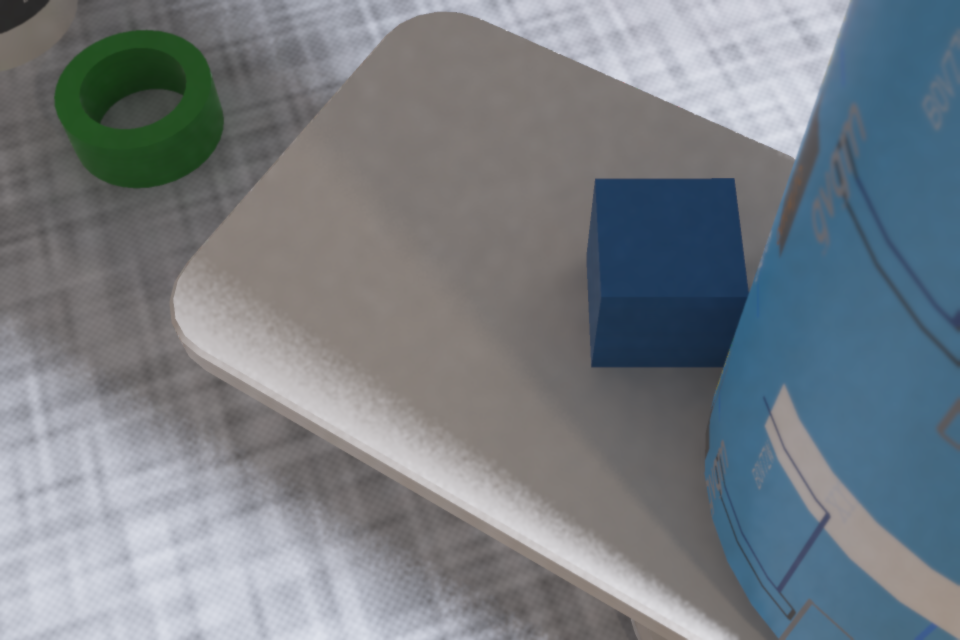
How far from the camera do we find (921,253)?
4.31 inches

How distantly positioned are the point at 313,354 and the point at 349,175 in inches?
1.66

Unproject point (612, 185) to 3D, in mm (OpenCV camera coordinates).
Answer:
(23, -24, 210)

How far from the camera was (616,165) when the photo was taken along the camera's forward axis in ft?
0.800

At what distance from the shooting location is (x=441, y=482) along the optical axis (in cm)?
20.9

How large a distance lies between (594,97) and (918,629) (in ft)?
0.451

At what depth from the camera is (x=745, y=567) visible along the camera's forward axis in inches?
7.39

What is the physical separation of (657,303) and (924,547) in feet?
0.240

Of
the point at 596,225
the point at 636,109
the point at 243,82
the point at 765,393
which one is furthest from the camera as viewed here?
the point at 243,82

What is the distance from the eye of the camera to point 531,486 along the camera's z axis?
20.9 centimetres

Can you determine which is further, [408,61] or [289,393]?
[408,61]

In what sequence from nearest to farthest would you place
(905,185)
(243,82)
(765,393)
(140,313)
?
1. (905,185)
2. (765,393)
3. (140,313)
4. (243,82)

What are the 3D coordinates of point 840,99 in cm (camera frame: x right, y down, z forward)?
(3.7, -2.3, 12.2)

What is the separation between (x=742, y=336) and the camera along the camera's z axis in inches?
6.86

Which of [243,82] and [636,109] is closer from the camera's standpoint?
[636,109]

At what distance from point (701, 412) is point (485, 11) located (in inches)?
8.68

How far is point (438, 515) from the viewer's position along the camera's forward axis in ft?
1.007

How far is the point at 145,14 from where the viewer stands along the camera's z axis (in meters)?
0.398

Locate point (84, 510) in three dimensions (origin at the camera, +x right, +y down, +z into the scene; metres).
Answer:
(-0.103, 0.050, 0.309)

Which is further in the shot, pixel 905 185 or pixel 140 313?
pixel 140 313

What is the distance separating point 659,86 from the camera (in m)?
0.379

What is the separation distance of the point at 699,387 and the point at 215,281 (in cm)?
9.5
